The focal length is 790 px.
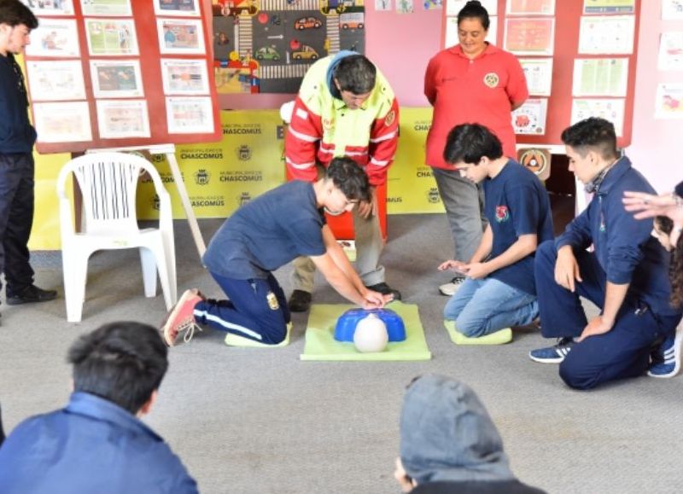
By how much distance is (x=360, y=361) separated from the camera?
3.22 metres

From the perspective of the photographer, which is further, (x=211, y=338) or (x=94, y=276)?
(x=94, y=276)

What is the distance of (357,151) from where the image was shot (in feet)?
12.5

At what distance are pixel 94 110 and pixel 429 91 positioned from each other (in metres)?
1.76

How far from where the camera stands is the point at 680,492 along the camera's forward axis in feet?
7.52

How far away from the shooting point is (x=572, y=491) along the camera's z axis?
229 cm

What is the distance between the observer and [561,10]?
4293 mm

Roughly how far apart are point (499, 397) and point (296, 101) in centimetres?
171

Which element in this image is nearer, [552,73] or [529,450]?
[529,450]

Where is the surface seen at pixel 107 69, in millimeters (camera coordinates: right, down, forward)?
(-1228, -930, 4152)

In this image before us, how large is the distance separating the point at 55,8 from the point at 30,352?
5.92 ft

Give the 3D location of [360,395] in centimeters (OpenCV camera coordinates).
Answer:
(7, 55, 291)

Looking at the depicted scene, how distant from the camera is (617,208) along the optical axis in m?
2.79

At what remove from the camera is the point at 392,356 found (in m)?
3.23

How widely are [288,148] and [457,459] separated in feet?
8.68

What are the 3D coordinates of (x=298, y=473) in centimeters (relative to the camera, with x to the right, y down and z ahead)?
(-13, 68, 239)

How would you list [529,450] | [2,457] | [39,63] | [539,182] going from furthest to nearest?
[39,63] → [539,182] → [529,450] → [2,457]

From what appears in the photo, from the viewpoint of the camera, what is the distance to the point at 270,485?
2324 mm

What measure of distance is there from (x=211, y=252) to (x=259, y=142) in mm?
2299

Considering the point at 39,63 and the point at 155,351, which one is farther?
the point at 39,63

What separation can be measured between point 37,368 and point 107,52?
1.80 meters

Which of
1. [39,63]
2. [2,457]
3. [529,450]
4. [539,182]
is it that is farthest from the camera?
[39,63]

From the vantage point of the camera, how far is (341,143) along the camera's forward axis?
3768 mm
